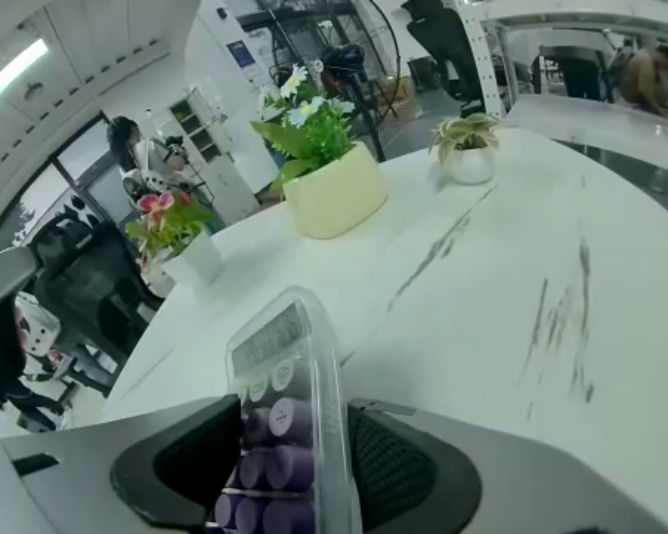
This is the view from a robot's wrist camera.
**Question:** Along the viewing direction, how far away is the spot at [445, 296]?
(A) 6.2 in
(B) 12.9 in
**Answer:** A

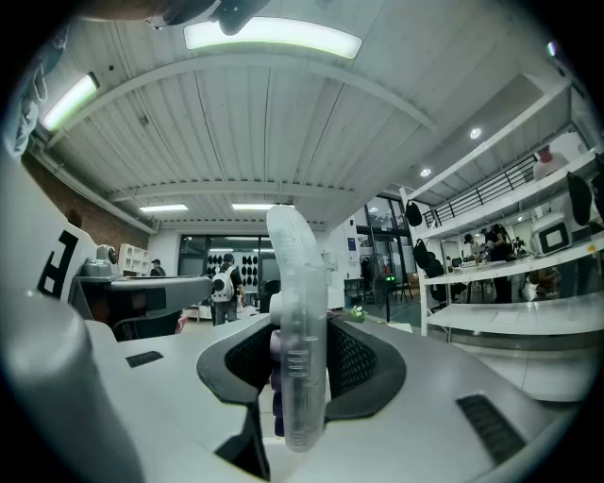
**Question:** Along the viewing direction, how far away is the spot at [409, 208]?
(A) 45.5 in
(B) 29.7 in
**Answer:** A

